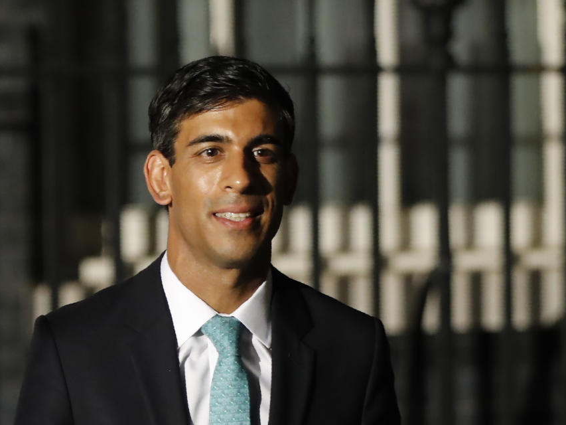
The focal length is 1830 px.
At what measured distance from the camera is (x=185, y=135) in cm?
292

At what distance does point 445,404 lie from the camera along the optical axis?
24.8 feet

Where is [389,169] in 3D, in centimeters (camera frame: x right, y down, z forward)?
(75, -30, 1288)

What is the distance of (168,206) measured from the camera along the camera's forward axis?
3.13 metres

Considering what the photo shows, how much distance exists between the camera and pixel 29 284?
448 inches

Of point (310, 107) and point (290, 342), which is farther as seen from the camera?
point (310, 107)

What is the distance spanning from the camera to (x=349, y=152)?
524 inches

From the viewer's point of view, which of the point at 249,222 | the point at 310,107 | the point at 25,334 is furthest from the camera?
the point at 25,334

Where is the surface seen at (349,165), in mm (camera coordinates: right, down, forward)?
(482, -340, 13320)

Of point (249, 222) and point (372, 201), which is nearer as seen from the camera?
point (249, 222)

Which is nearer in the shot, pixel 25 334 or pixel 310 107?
pixel 310 107

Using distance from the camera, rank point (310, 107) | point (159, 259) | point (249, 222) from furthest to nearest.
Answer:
point (310, 107) → point (159, 259) → point (249, 222)

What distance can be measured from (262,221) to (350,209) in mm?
10306

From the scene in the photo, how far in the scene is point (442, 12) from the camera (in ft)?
24.1

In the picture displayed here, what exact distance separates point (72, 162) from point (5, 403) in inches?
81.5

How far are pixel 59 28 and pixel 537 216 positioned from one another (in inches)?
153

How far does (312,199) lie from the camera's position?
7.24 metres

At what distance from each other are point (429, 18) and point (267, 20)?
5.55 m

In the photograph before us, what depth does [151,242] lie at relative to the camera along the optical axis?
1219cm

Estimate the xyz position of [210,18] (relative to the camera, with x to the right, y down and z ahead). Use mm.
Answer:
(-493, -1308, 12398)

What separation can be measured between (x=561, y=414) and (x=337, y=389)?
9.01 m

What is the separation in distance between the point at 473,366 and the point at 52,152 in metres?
6.48

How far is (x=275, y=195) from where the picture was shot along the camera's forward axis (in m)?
2.88
